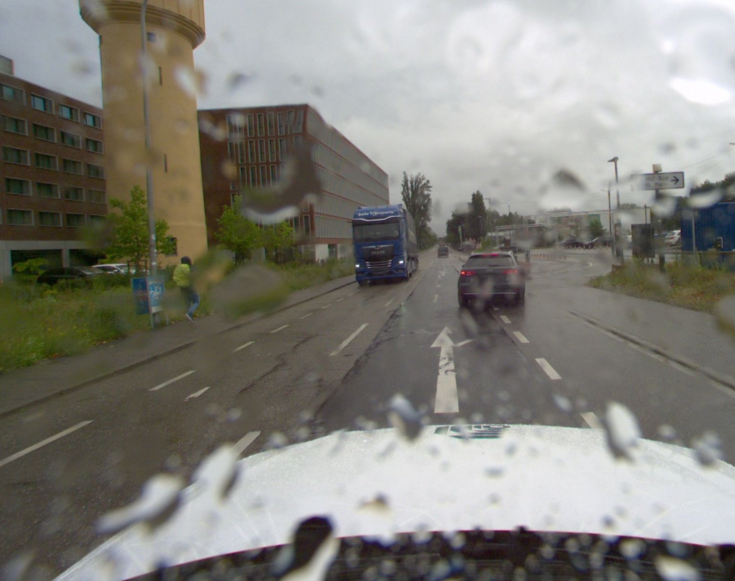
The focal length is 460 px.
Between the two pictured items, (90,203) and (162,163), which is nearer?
(162,163)

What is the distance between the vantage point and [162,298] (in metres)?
13.1

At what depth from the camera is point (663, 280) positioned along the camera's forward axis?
11.6 metres

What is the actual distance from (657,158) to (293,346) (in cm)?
1180

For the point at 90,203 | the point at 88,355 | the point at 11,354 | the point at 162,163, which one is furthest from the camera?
the point at 90,203

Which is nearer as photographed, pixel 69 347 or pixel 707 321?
pixel 707 321

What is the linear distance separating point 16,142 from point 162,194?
48.1 feet

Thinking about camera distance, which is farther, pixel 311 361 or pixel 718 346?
pixel 311 361

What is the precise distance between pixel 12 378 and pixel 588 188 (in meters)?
13.5

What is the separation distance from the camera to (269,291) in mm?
20540

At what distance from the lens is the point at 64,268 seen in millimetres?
58921

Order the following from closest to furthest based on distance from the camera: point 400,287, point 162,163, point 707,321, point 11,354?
point 707,321 → point 11,354 → point 400,287 → point 162,163

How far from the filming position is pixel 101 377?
8053 millimetres

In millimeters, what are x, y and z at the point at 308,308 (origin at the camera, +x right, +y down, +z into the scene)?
(-1690, 506, 15525)

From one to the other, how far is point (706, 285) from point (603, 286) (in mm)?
4158

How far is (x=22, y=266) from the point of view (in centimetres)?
4508

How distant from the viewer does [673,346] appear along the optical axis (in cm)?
571

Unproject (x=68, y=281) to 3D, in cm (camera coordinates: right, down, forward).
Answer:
(-1297, -56, 2432)

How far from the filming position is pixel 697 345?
218 inches

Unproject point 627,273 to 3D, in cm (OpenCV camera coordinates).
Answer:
(878, -51, 1420)

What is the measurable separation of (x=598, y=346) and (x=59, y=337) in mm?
9570

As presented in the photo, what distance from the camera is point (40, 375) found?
861cm

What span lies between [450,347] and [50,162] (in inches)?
2466
